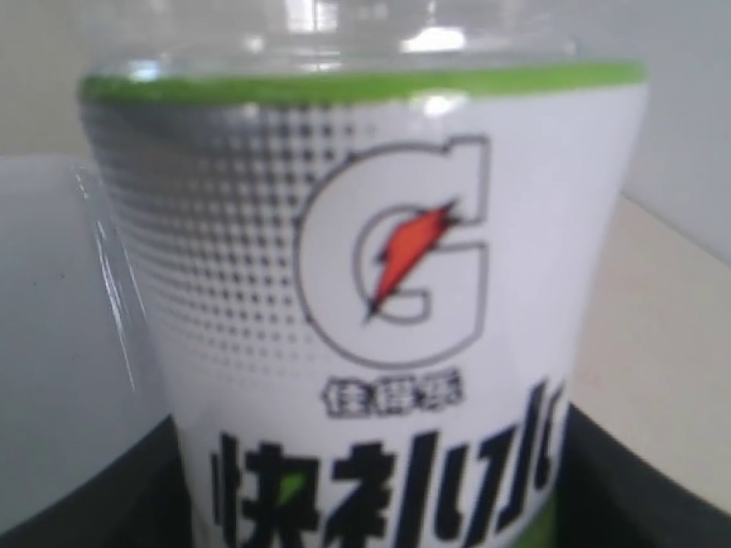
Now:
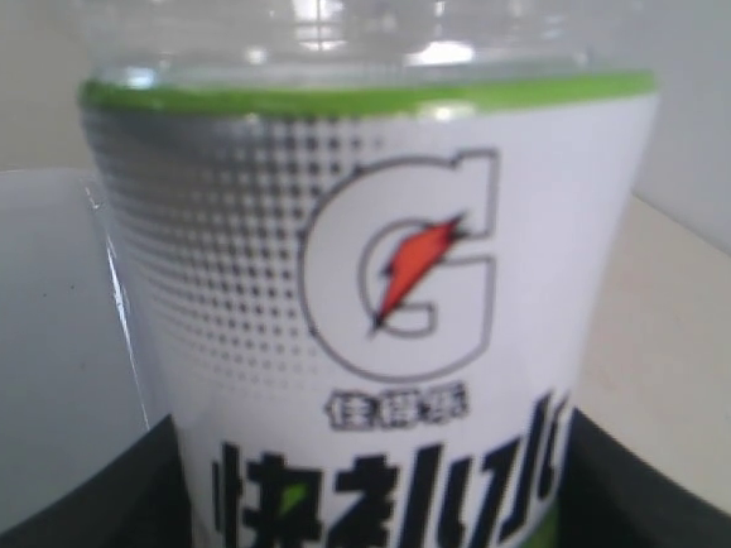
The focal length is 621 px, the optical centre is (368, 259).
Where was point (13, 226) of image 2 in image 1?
[2, 213]
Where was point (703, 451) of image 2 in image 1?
[692, 452]
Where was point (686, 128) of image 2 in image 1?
[680, 131]
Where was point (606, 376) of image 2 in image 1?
[597, 377]
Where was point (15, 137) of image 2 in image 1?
[5, 121]
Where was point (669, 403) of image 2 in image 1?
[659, 404]
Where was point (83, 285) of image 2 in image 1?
[74, 275]
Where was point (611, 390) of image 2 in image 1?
[602, 391]
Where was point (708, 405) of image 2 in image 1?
[698, 407]
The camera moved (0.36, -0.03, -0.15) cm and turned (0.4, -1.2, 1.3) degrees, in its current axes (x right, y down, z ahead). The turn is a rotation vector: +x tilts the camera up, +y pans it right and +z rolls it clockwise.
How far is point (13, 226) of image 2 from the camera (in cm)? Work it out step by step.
Match in image 1: (2, 213)
Lens distortion: small
Without the rotation = (2, 213) rotated by (-0.4, 1.2, -1.3) degrees = (19, 226)
Parallax in x = 19 - 13 = 6 px, too small to triangulate
Depth by eye ≈ 28.1 cm
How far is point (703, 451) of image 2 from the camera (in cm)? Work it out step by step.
Match in image 1: (692, 452)
Lens distortion: small
Without the rotation = (692, 452) rotated by (-0.4, 1.2, -1.3) degrees = (714, 451)
Parallax in x = 714 - 703 = 11 px
Pixels from centre = 714 - 368 = 346 px
Depth = (focal length × move right - pixels from centre × move ahead) / parallax = (621 × 0.36 - 346 × (-0.15)) / 11 = (223.56 - (-51.9)) / 11 = 275.46 / 11 = 25.0 cm
